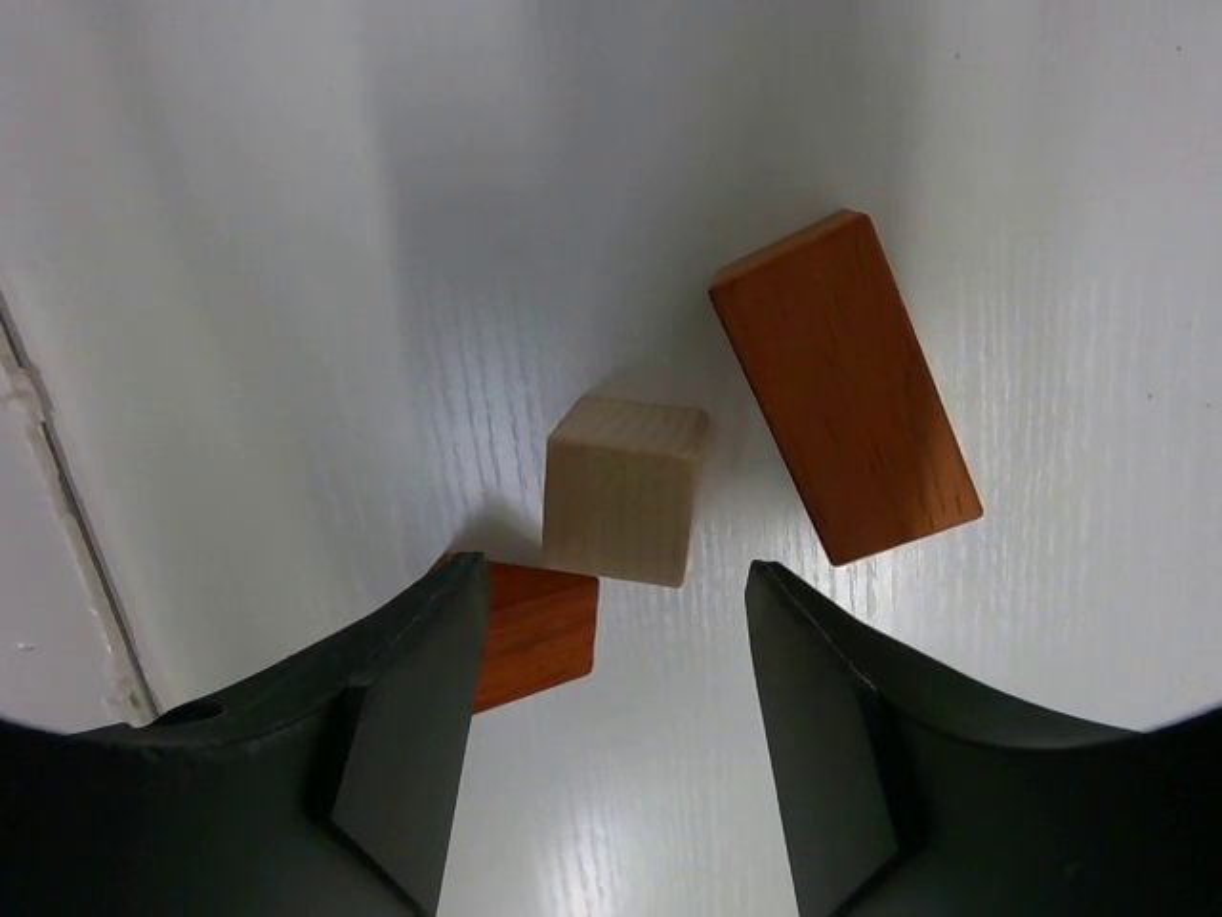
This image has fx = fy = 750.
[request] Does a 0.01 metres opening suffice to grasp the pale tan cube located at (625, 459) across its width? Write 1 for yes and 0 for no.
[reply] 0
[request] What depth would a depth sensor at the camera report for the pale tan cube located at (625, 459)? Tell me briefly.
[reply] 0.144 metres, roughly.
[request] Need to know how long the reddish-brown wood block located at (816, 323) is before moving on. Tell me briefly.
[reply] close to 0.060 metres
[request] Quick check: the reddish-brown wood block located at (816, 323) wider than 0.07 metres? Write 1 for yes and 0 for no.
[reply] 0
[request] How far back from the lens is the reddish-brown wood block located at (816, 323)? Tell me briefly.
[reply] Approximately 0.130 metres.
